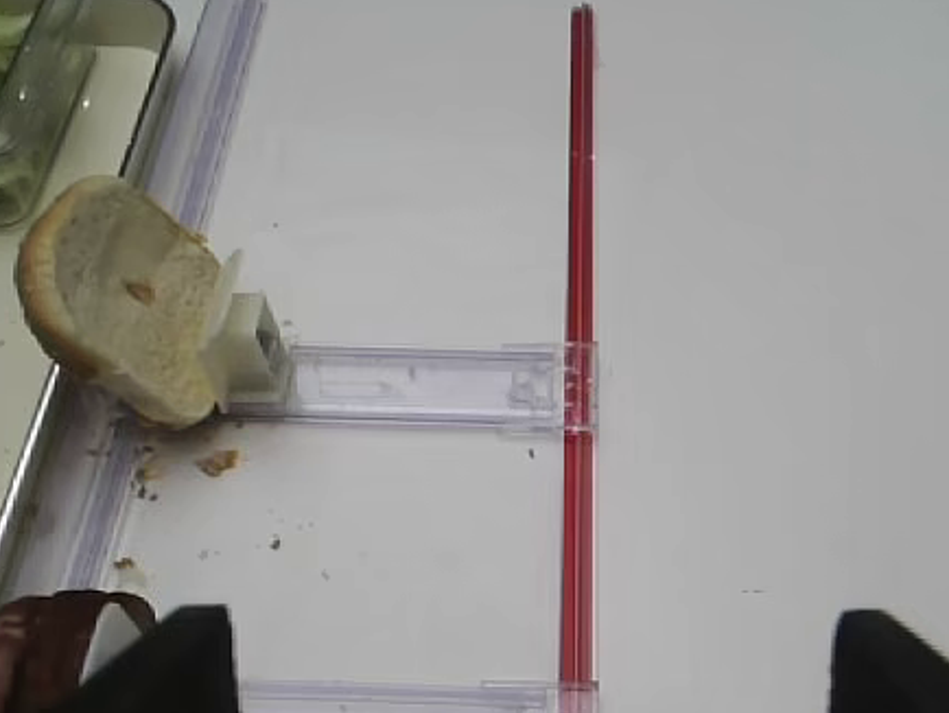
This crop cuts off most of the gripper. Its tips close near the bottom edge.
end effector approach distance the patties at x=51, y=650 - 5.7 inches
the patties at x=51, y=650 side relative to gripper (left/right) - Left
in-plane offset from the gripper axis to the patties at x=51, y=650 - Left 5.0 inches and down 3.7 inches
